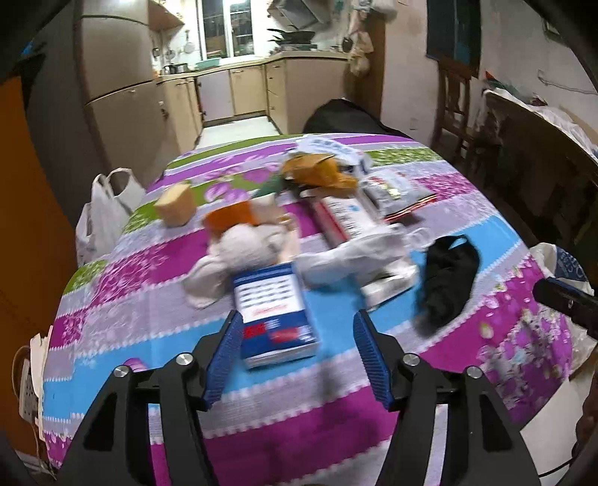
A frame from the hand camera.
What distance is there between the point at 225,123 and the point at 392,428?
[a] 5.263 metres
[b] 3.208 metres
b

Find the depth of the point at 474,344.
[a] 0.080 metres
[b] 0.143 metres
b

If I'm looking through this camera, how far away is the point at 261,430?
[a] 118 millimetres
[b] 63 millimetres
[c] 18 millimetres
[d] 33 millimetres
a

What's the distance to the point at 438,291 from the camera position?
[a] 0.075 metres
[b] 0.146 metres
b

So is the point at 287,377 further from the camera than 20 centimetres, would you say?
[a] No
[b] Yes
a

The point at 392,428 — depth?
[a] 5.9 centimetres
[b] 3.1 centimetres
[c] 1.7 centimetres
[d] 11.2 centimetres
d

